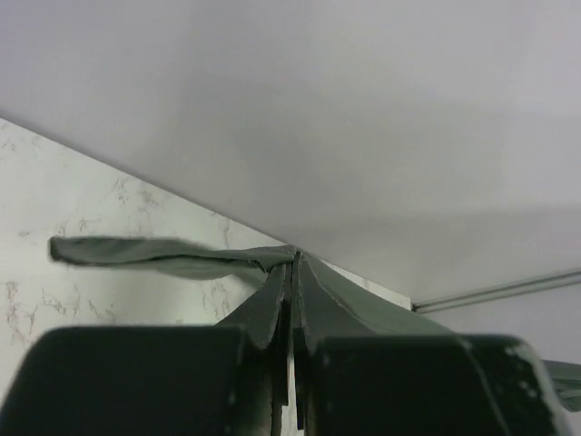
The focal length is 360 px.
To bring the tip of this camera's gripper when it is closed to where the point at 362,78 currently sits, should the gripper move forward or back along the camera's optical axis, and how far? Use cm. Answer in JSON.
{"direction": "forward", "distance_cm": 28.0}

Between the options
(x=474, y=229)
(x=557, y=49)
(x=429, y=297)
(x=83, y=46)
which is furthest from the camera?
(x=429, y=297)

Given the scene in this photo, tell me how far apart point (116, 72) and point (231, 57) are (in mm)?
155

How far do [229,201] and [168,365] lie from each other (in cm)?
66.5

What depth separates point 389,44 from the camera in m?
0.388

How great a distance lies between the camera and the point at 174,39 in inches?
15.92

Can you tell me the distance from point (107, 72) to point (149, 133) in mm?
110

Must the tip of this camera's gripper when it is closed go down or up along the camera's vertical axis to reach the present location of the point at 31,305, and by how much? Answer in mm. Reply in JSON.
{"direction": "down", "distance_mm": 97}

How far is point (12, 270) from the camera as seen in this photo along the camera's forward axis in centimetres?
47.2

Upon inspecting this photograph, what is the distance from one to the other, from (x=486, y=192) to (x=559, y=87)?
0.208m

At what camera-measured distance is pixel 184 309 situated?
1.987ft

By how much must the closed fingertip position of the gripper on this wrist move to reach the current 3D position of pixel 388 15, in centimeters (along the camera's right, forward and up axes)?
(9.8, 21.3, 22.8)

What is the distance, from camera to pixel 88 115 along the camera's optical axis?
52.0cm

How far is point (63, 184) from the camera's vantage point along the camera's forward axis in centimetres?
55.1

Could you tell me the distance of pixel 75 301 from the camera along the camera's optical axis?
1.662ft

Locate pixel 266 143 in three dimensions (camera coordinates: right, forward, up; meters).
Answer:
(-0.045, 0.540, 0.116)

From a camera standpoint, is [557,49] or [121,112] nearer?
[557,49]

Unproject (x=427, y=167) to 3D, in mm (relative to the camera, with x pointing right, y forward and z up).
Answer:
(205, 554, 81)

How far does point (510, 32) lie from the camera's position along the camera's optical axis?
14.41 inches

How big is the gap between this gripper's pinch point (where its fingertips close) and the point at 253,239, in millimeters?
612

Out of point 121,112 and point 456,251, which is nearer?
point 121,112

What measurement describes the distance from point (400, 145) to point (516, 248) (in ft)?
1.375

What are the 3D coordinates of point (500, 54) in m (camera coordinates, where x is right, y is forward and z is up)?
(0.226, 0.388, 0.182)

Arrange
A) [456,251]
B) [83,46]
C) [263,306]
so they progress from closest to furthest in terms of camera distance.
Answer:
[263,306] < [83,46] < [456,251]

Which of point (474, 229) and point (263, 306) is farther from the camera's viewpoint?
point (474, 229)

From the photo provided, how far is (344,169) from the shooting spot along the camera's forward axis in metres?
0.575

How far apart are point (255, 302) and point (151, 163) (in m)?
0.574
